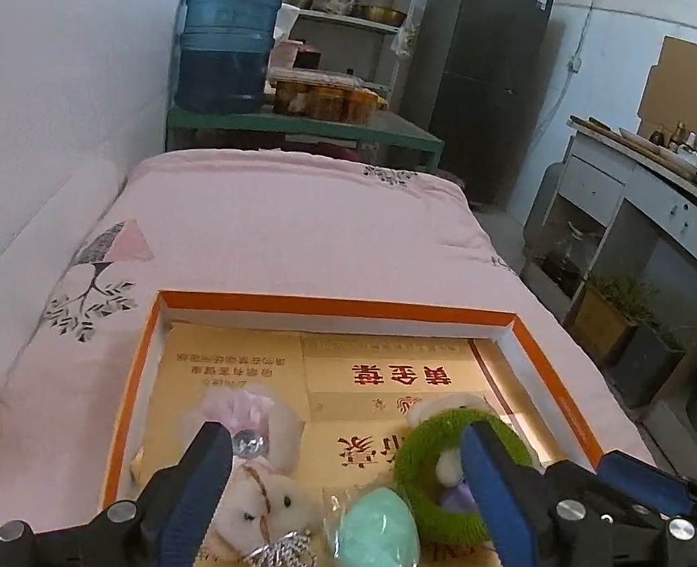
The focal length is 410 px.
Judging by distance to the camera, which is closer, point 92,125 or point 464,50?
point 92,125

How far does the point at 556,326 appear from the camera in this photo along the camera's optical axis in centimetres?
42.2

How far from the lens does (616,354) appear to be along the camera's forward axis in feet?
3.953

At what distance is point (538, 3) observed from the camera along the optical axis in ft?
5.600

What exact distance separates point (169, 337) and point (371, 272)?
8.57 inches

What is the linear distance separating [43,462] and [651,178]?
150.3 centimetres

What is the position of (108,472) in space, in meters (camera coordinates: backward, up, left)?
(-0.155, -0.086, 0.113)

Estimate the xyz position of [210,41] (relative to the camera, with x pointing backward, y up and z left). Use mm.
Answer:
(-934, 664, 368)

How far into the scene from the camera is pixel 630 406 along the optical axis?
1.097m

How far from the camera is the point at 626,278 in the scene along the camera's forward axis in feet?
4.272

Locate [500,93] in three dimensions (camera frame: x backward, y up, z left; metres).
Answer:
(-2.047, 1.090, -0.849)

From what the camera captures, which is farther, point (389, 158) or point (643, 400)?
point (389, 158)

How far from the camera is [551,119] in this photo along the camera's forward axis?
2.085 m

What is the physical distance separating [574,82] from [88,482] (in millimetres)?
2552

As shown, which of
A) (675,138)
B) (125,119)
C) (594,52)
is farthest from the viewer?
(594,52)

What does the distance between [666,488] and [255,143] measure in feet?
4.700

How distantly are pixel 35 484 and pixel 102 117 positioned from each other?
45.1cm

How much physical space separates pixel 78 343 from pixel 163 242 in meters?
0.168

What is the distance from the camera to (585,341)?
1.317m

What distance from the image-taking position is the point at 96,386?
0.229 meters

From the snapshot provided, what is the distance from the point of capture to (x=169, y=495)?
74mm

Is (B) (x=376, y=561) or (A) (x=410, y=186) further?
(A) (x=410, y=186)

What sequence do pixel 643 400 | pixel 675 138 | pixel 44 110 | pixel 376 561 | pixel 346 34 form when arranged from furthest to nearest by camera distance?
pixel 346 34 → pixel 675 138 → pixel 643 400 → pixel 44 110 → pixel 376 561
